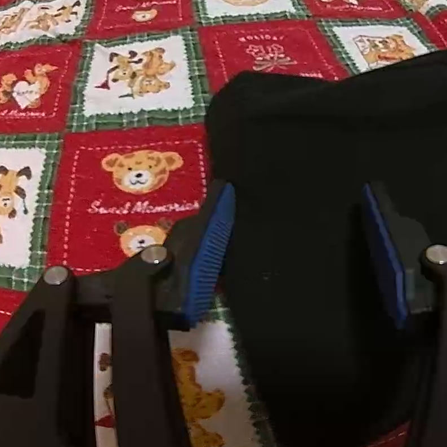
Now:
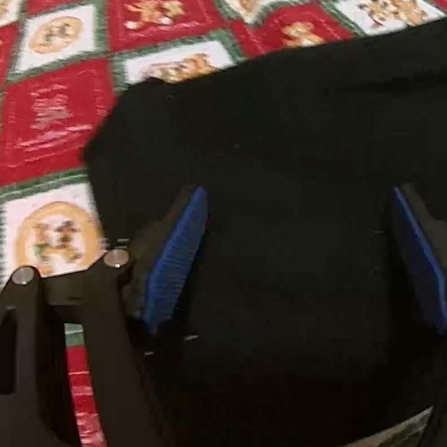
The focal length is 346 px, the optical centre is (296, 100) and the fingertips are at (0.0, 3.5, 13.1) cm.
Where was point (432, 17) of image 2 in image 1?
out of view
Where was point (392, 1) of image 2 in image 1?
out of view
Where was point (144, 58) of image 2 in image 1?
[349, 28]
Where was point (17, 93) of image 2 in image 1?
[217, 35]
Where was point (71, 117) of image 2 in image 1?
[296, 65]
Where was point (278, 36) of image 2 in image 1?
out of view
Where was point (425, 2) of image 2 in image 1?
out of view
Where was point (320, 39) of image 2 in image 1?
out of view
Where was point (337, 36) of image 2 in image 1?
out of view
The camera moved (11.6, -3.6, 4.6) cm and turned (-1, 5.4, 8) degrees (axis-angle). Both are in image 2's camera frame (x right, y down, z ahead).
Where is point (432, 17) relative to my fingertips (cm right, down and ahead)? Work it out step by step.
Match in image 1: out of view, so can't triangulate
Depth by eye ≈ 25.5 cm
Right of the camera ≈ 10.8 cm
Down from the camera ≈ -6.6 cm
Offset = (right, down, depth) − fingertips = (10.8, -6.6, 25.5) − (0.0, 3.5, 13.1) = (10.8, -10.1, 12.4) cm
Between the fingers? no
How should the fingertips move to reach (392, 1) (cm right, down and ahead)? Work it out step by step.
Match in image 1: out of view, so can't triangulate
Depth by eye ≈ 27.5 cm
Right of the camera ≈ 8.1 cm
Down from the camera ≈ -8.3 cm
Offset = (right, down, depth) − fingertips = (8.1, -8.3, 27.5) − (0.0, 3.5, 13.1) = (8.1, -11.8, 14.4) cm
Between the fingers? no
